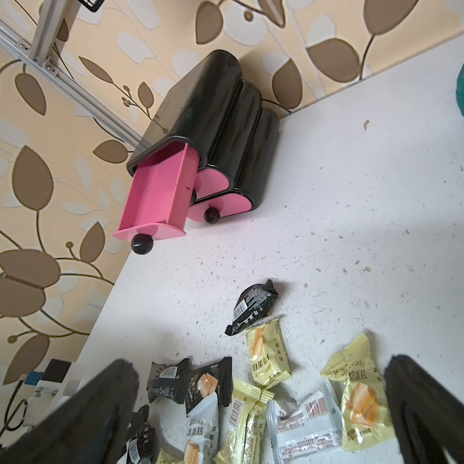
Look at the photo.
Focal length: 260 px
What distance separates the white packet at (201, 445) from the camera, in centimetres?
Estimated at 28.4cm.

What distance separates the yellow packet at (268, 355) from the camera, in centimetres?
Estimated at 29.2cm.

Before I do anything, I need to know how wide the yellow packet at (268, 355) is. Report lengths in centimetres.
Maybe 4.5cm.

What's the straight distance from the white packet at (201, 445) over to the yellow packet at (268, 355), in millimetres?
I'd say 116mm.

